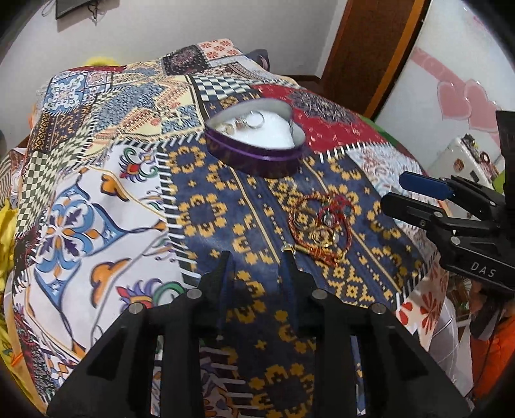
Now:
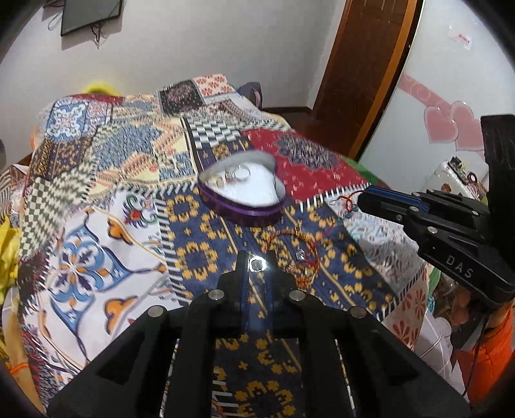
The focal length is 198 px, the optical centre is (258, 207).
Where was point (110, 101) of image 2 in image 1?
[110, 70]
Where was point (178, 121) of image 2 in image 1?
[182, 78]
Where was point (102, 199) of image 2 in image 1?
[97, 157]
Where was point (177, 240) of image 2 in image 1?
[180, 194]
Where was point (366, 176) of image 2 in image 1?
[385, 136]
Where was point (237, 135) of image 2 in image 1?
[247, 88]
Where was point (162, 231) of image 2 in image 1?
[162, 184]
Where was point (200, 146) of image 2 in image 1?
[206, 99]
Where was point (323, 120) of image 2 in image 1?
[332, 89]
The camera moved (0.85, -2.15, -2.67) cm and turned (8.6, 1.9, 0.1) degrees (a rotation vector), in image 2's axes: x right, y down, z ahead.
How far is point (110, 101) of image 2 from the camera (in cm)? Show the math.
In image 1: (110, 70)
Lens distortion: too large to triangulate
Depth by eye ≈ 44.3 cm
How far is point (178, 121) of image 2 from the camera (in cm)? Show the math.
In image 1: (182, 78)
Lens distortion: too large to triangulate
Depth by eye ≈ 32.6 cm
